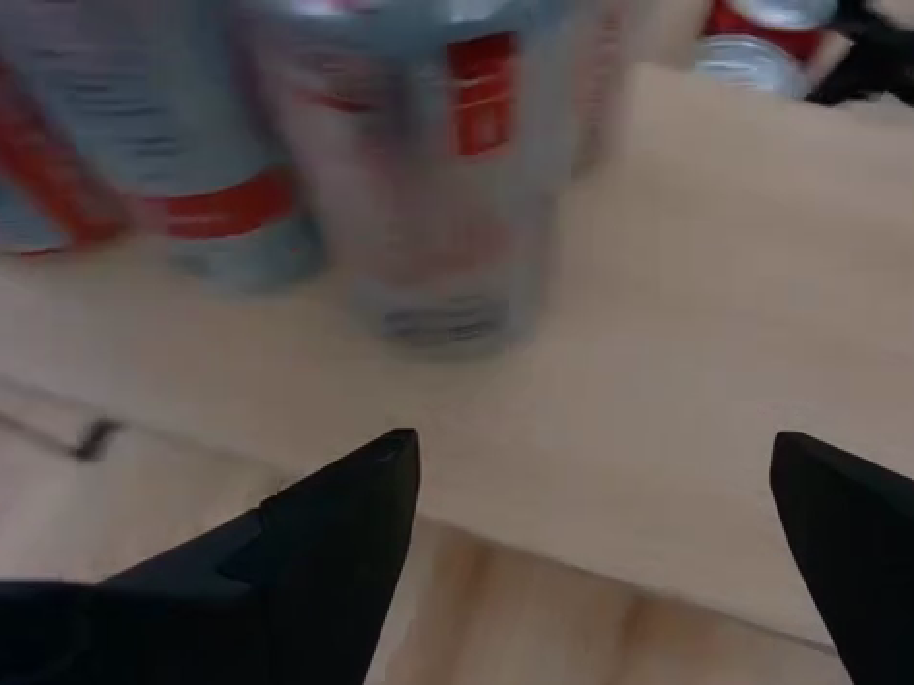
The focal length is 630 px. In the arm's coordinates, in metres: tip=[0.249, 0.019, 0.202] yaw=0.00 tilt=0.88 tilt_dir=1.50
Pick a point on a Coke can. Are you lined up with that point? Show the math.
Coke can: at (128, 66)
Where the gripper would land if lowered vertically: (564, 552)
Gap right in the picture ≈ -0.088 m
Gap up in the picture ≈ 0.063 m
Picture right, in the arm's axes = (cos(yaw), sin(yaw)) = (cos(0.00), sin(0.00)) = (1.000, 0.000)
Picture up, in the arm's axes = (-sin(yaw), cos(yaw)) = (0.000, 1.000)
Move = gap right * picture right + gap up * picture up = -0.088 * (1.000, 0.000) + 0.063 * (0.000, 1.000) = (-0.088, 0.063) m
Target = tip + move = (0.249, 0.019) + (-0.088, 0.063) = (0.161, 0.082) m
Distance to move = sqrt((-0.088)^2 + 0.063^2) = 0.108 m
Lined up (within 0.02 m)? 0.108 >= 0.02, so no
